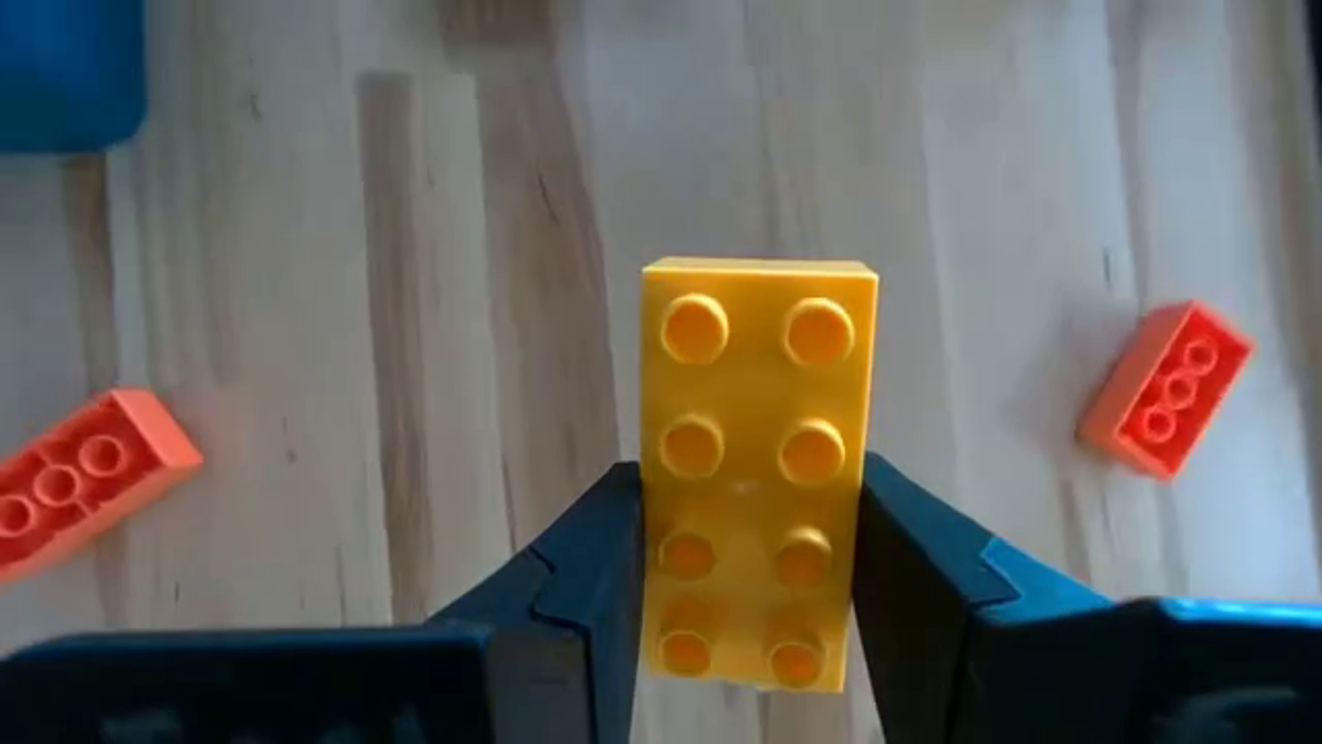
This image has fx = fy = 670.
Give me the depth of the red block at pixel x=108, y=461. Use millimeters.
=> 219 millimeters
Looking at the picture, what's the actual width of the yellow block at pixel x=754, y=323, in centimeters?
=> 2.9 centimeters
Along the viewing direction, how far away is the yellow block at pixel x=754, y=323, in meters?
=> 0.087 meters
